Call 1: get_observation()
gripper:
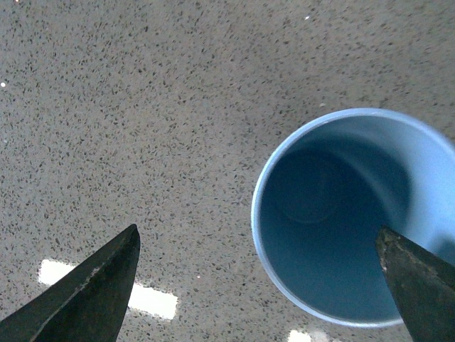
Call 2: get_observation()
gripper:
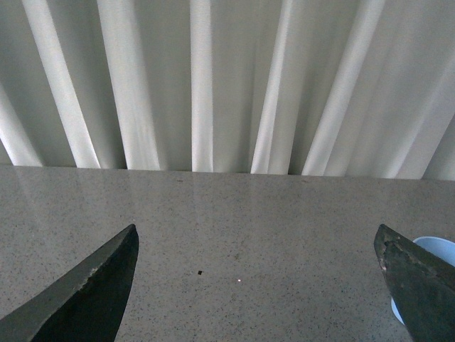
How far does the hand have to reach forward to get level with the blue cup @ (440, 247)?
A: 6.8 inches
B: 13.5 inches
A
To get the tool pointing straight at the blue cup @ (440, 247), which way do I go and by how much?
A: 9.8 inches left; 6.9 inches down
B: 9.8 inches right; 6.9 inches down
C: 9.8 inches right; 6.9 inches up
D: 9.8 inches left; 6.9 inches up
B
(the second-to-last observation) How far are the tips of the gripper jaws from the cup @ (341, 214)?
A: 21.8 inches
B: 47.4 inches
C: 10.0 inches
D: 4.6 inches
D
